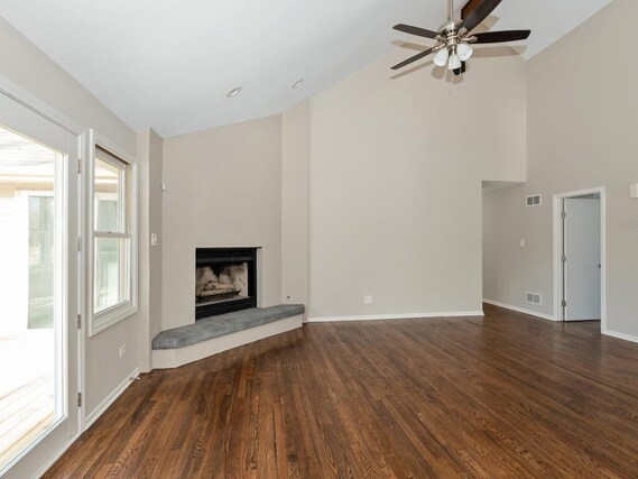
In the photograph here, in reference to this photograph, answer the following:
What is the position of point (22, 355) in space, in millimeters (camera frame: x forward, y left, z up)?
(1829, 1573, -614)

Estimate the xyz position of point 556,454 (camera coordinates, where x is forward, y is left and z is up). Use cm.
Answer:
(198, -139, -126)

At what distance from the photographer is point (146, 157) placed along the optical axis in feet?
10.6

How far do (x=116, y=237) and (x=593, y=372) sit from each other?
4.51 metres

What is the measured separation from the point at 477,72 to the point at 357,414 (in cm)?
580

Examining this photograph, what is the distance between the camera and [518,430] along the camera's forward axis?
224 cm

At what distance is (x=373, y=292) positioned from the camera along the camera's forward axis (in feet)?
18.1

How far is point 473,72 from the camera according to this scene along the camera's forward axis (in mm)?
5745

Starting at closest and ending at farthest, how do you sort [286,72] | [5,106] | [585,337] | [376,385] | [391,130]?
[5,106]
[376,385]
[286,72]
[585,337]
[391,130]

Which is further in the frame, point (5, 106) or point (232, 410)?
point (232, 410)

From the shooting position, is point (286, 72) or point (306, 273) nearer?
point (286, 72)

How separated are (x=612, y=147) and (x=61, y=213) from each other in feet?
20.1

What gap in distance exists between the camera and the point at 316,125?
5368mm

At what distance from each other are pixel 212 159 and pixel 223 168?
7.0 inches

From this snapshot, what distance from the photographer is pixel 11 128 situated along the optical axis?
1676 millimetres

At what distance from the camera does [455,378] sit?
10.2ft

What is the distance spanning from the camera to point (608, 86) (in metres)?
4.56

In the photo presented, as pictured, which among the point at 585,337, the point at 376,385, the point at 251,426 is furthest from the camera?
the point at 585,337

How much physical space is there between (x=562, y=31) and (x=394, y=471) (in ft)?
21.3

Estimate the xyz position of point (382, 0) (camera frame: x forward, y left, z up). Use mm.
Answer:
(3476, -656, 2446)

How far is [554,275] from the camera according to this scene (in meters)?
5.42

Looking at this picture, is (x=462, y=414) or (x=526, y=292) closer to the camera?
(x=462, y=414)

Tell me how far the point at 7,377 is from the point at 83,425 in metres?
0.77
